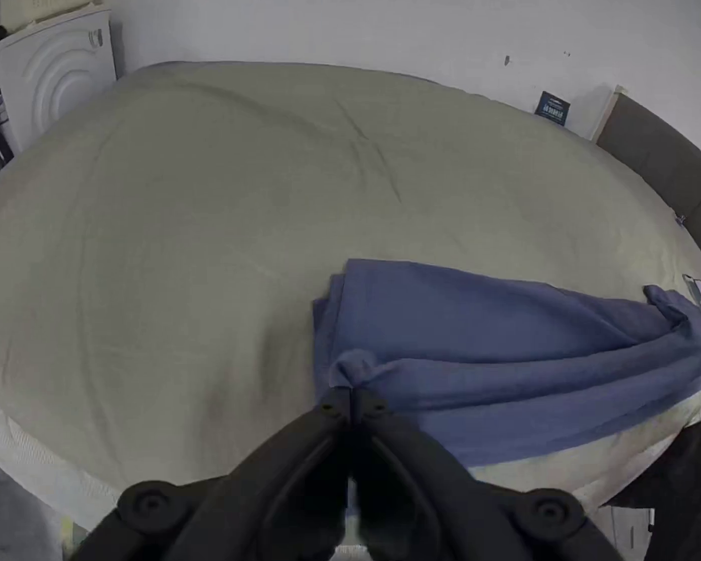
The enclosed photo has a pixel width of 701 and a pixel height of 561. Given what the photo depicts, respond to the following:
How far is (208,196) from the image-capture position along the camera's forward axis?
0.267 m

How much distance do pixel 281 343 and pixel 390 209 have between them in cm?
17.9

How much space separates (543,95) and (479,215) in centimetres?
114.5

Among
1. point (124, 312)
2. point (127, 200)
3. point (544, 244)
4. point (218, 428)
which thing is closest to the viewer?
point (218, 428)

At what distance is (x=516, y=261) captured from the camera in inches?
10.79

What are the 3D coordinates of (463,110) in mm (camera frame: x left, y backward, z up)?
(-302, -639, 456)

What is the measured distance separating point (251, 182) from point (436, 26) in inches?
39.89

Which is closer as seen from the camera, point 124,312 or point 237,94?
point 124,312

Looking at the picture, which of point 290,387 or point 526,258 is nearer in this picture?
point 290,387

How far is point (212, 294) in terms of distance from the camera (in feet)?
0.657

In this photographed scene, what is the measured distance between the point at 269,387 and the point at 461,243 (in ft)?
0.729

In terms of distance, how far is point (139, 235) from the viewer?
0.730 ft

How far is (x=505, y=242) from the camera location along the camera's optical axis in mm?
290

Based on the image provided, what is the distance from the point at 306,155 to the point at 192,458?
33.7 cm

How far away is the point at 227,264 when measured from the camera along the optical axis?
219mm

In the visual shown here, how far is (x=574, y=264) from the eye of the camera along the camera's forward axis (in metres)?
0.293

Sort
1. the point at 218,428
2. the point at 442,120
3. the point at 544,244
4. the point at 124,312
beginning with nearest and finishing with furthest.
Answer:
the point at 218,428
the point at 124,312
the point at 544,244
the point at 442,120

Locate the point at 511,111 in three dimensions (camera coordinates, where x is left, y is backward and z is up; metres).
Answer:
(-0.577, -0.797, 0.600)

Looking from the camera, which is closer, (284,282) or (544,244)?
(284,282)

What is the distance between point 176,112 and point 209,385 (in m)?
0.511

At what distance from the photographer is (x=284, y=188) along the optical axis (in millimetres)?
288

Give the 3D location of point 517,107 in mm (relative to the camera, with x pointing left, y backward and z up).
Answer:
(-722, -943, 744)

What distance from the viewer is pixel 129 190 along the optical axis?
26.0cm
